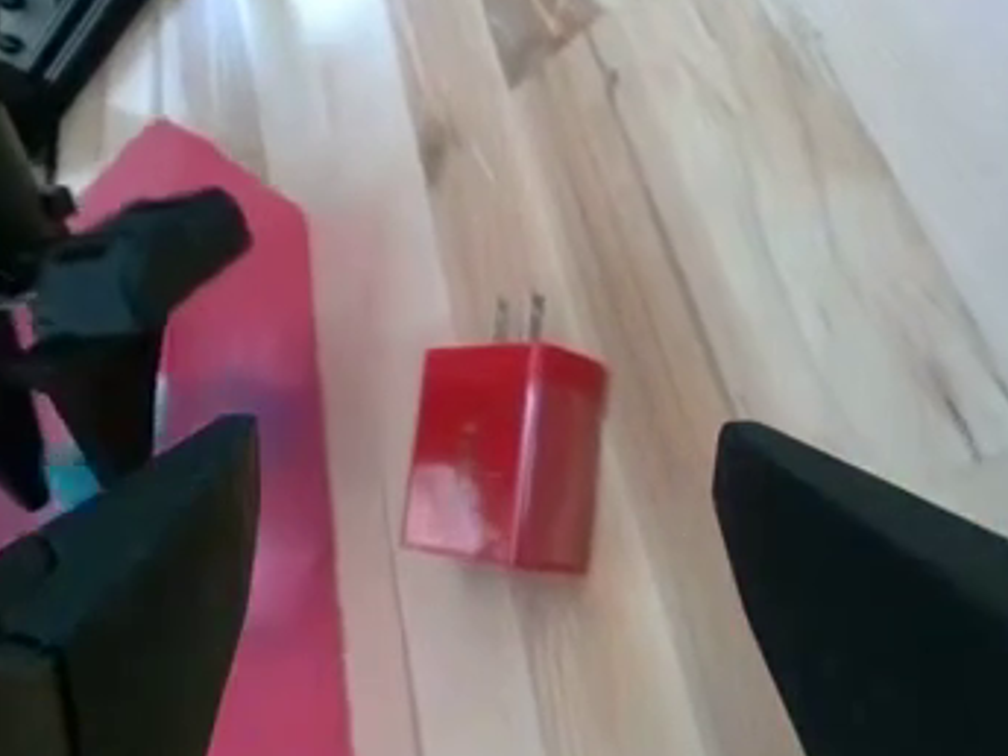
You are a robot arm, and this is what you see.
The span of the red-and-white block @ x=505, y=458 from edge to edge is 4.9 cm.
